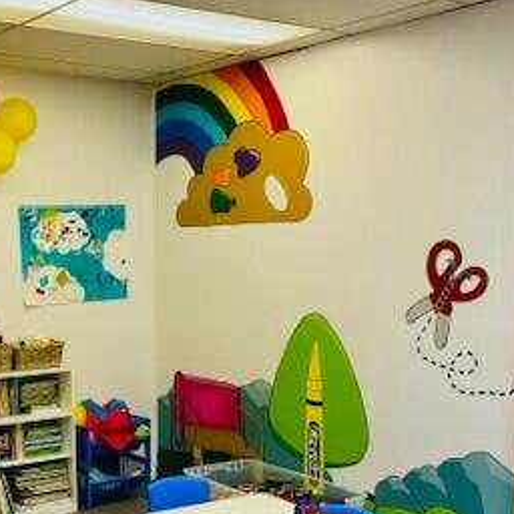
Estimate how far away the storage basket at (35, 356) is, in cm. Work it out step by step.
Endpoints: (12, 354), (63, 352)
Actual size ≈ 32.7 cm
Apparent size = √((63 − 12)² + (354 − 352)²) = 51 px
Focal length ≈ 870 px
Depth = focal length × actual size ÷ apparent size = 870 × 32.7 ÷ 51 = 557.8 cm
